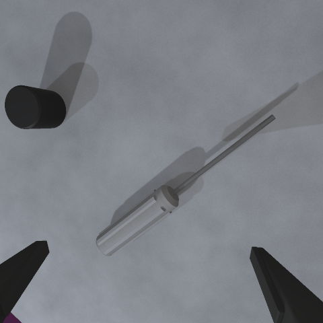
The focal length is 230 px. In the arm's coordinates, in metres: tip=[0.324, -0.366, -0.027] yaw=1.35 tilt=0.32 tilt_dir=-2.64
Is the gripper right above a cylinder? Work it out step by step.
Cylinder: at (34, 107)
Where the gripper would land: (172, 209)
Gap right in the picture ≈ -0.095 m
Gap up in the picture ≈ 0.069 m
Picture right, in the arm's axes = (cos(yaw), sin(yaw)) = (cos(1.35), sin(1.35)) = (0.219, 0.976)
Picture up, in the arm's axes = (-sin(yaw), cos(yaw)) = (-0.976, 0.219)
Move = gap right × picture right + gap up × picture up = -0.095 × (0.219, 0.976) + 0.069 × (-0.976, 0.219) = (-0.088, -0.078) m
New position = tip + move = (0.324, -0.366) + (-0.088, -0.078) = (0.236, -0.444) m
Length of the move = √((-0.088)² + (-0.078)²) = 0.118 m
Lined up (within 0.02 m)? 0.118 ≥ 0.02, so no
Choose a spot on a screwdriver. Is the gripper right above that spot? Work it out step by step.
Screwdriver: at (155, 206)
Where the gripper would land: (172, 209)
Gap right in the picture ≈ -0.010 m
Gap up in the picture ≈ 0.005 m
Picture right, in the arm's axes = (cos(yaw), sin(yaw)) = (cos(1.35), sin(1.35)) = (0.219, 0.976)
Picture up, in the arm's axes = (-sin(yaw), cos(yaw)) = (-0.976, 0.219)
Move = gap right × picture right + gap up × picture up = -0.010 × (0.219, 0.976) + 0.005 × (-0.976, 0.219) = (-0.007, -0.009) m
New position = tip + move = (0.324, -0.366) + (-0.007, -0.009) = (0.317, -0.375) m
Length of the move = √((-0.007)² + (-0.009)²) = 0.011 m
Lined up (within 0.02 m)? 0.011 < 0.02, so yes
